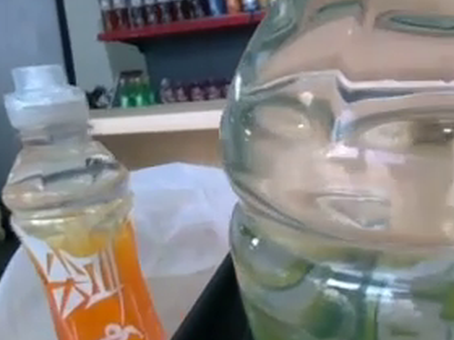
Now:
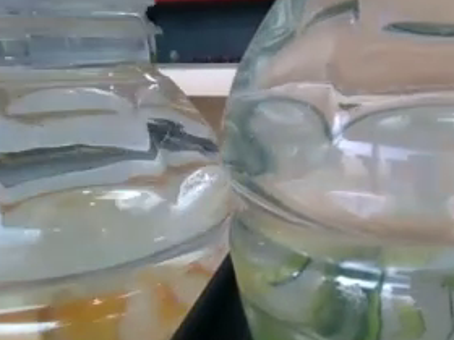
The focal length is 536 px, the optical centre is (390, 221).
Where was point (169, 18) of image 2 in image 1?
[158, 49]
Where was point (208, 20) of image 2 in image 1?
[193, 48]
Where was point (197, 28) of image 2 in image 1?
[184, 56]
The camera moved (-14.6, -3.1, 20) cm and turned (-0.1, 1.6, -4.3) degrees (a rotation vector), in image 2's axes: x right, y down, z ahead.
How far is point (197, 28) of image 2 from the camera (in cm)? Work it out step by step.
In image 1: (184, 56)
Lens distortion: small
Corrected for the turn = (184, 56) rotated by (0.1, -1.6, 4.3) degrees = (180, 37)
Disparity in x = 180 - 197 = -17 px
Pixels from centre = 180 - 390 = -210 px
Depth = (focal length * move right - pixels from centre * move ahead) / disparity = (536 * (-14.6) - (-210) * 20) / (-17) = (-7825.6 - (-4200)) / (-17) = -3625.6 / (-17) = 213.3 cm
